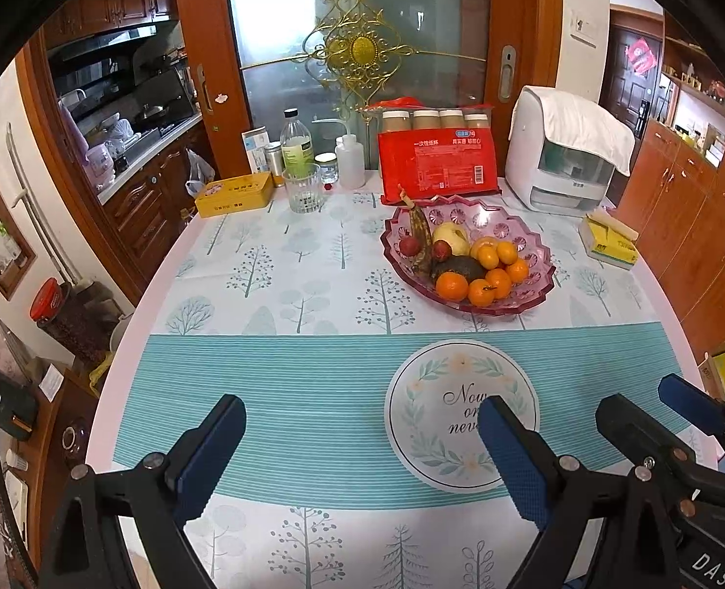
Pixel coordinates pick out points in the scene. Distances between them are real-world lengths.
Euclidean pixel (129,214)–pixel (529,393):
166.8 cm
Euclidean pixel (344,205)–pixel (476,550):
65.1 cm
Euclidean pixel (369,521)–pixel (213,161):
216.5 cm
range delta pixel (344,205) minus pixel (241,327):
20.7 cm
pixel (129,214) distance to camera:
111.9 cm
